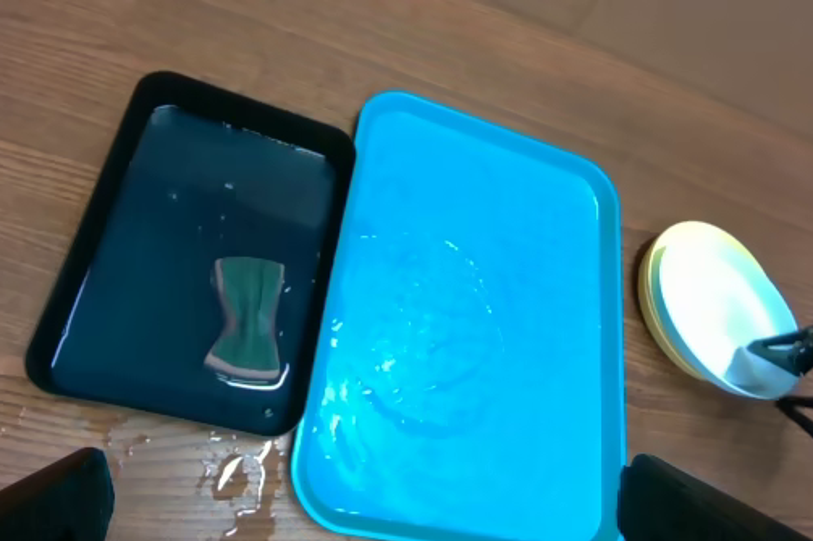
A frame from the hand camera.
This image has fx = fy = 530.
Question: I'm aiming for the green sponge: left or right from here?
Answer: Left

Question: distance from camera to the green sponge? In centimeters, please.
Answer: ~40.2 cm

Question: How far must the arm move sideways so the gripper is aligned with the wet turquoise tray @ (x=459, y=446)? In centimeters, please.
Answer: Right by 7.8 cm

Question: Could you estimate how far the wet turquoise tray is from the camera? In centimeters, please.
Answer: ~44.2 cm

